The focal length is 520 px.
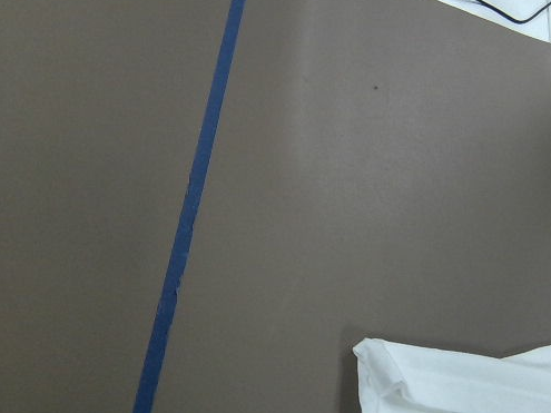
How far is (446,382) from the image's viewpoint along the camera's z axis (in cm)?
34.0

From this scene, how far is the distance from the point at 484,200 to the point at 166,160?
24.6 centimetres

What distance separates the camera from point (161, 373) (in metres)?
0.294

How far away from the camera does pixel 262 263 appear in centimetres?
33.3

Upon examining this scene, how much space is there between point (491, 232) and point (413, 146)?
90 millimetres

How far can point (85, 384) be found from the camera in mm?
281

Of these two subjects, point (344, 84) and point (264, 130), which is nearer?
point (264, 130)

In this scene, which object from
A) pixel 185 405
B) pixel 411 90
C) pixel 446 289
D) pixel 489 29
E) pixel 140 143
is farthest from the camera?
pixel 489 29

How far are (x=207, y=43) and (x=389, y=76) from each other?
14.7 cm

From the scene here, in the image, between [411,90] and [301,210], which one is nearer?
[301,210]

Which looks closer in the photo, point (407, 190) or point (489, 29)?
point (407, 190)

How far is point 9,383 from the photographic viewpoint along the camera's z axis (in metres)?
0.272

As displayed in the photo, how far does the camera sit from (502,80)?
18.01 inches

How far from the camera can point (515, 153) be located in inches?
16.99

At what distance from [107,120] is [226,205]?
9.3 centimetres

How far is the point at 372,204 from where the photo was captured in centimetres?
37.2

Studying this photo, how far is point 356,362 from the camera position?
0.328 m

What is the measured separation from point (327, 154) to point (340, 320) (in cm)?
12.0

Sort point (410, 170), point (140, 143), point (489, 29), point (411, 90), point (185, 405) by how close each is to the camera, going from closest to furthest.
point (185, 405)
point (140, 143)
point (410, 170)
point (411, 90)
point (489, 29)

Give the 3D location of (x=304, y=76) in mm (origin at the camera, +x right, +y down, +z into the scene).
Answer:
(22, -99, 395)

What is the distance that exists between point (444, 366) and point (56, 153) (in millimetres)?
285

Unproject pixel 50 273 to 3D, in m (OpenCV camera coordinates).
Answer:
(-0.126, 0.038, 0.296)

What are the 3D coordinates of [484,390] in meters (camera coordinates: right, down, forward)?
(0.143, 0.126, 0.345)
